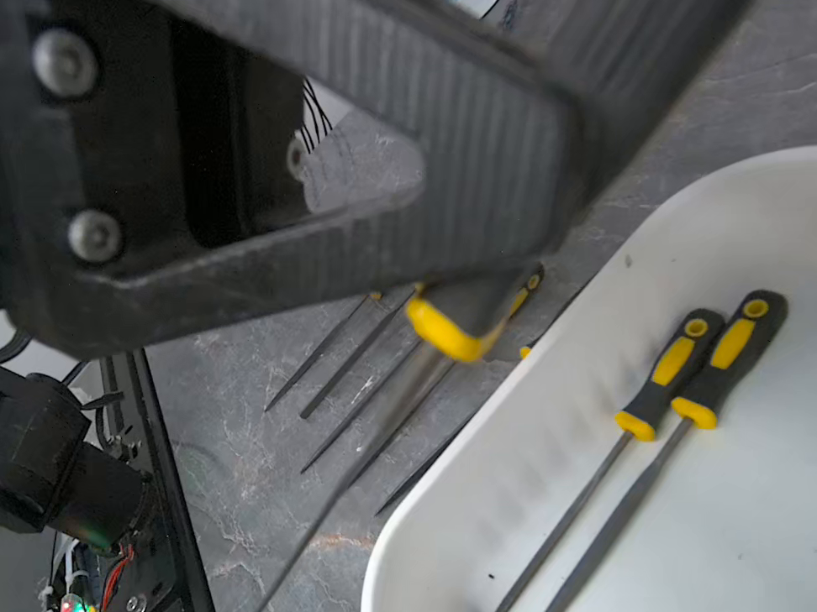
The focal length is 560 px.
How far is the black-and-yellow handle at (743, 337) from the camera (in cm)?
22.5
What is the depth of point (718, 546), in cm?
21.4
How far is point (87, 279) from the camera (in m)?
0.084
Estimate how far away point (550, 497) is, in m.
0.259
